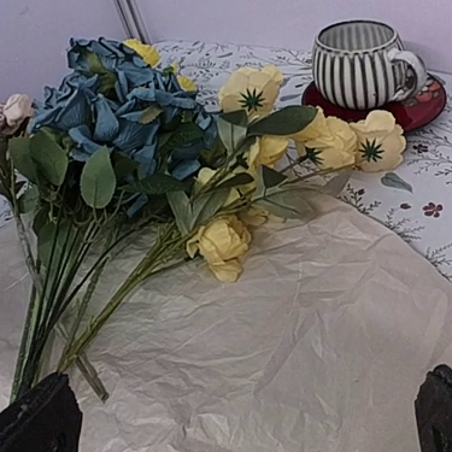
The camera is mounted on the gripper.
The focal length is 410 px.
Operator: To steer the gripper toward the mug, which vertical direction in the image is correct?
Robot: up
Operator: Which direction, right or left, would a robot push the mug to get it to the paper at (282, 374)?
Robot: left
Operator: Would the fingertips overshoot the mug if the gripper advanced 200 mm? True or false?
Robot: false
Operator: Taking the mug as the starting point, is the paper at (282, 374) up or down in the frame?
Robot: down
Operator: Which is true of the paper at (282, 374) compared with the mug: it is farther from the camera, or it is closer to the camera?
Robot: closer
